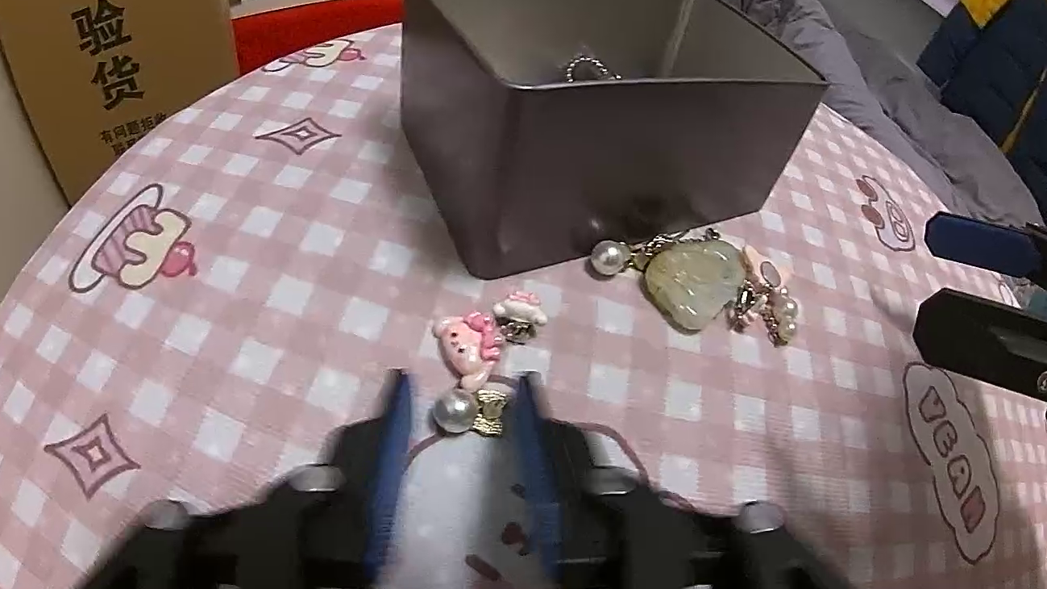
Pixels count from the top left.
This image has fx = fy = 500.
The pink checked cloth at (225, 302) sits, compared with the pearl charm at (610, 258), to the left in the photo.
Moving the pink checked cloth at (225, 302) over to the pink cartoon charm at (471, 342) requires a horizontal shift in the frame to the right.
